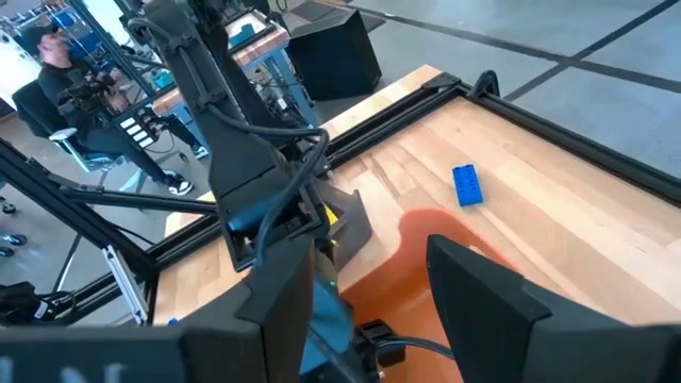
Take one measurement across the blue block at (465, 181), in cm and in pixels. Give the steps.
True size: about 6.2 cm
Edge pixels: (462, 166), (472, 205)
Size in the image = sqrt((472 - 462)^2 + (205 - 166)^2) = 40 px
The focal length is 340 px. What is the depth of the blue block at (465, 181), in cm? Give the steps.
Depth = focal length * true size / size in the image = 340 * 6.2 / 40 = 52.7 cm
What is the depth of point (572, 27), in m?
2.245
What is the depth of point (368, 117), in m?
0.745
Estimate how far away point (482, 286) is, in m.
0.070
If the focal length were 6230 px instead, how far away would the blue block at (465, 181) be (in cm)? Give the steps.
Depth = focal length * true size / size in the image = 6230 * 6.2 / 40 = 965.6 cm
